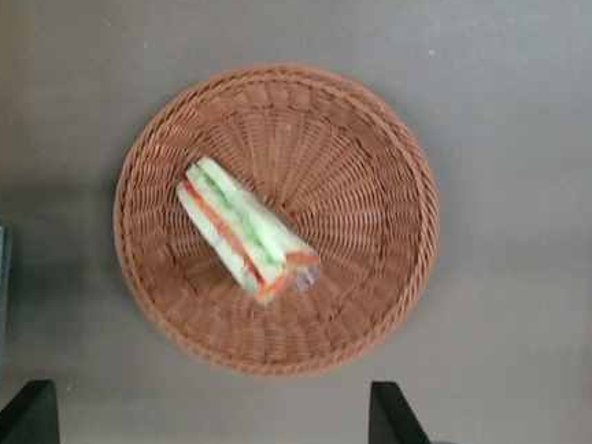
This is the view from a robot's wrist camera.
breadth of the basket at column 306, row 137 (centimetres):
29.0
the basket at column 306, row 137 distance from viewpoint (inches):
19.6
